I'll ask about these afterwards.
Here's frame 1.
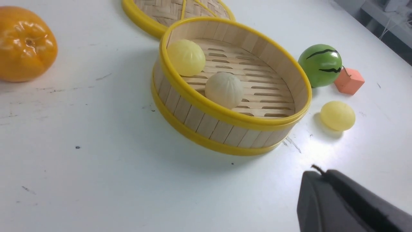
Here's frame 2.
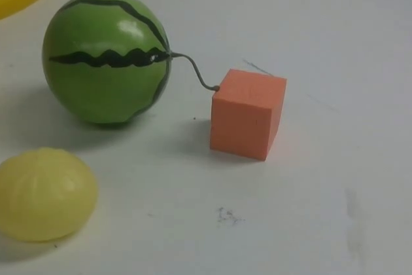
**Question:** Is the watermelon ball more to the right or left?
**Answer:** left

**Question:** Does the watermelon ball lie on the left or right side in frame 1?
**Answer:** right

